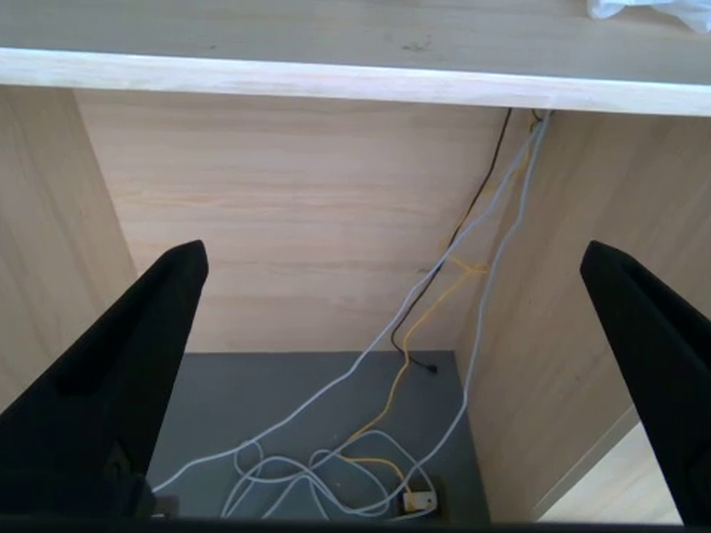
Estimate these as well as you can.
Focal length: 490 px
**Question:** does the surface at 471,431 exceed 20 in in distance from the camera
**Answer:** Yep.

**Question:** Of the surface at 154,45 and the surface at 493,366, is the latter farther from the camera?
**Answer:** Yep.

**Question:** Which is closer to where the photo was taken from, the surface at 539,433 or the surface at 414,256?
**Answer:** The surface at 539,433 is the nearer one.

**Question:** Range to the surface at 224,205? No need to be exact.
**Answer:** Roughly 37 in.

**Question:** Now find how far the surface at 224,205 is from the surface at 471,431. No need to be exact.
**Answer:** They're about 30 in apart.

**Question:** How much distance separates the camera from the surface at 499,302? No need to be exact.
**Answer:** Approximately 39 in.

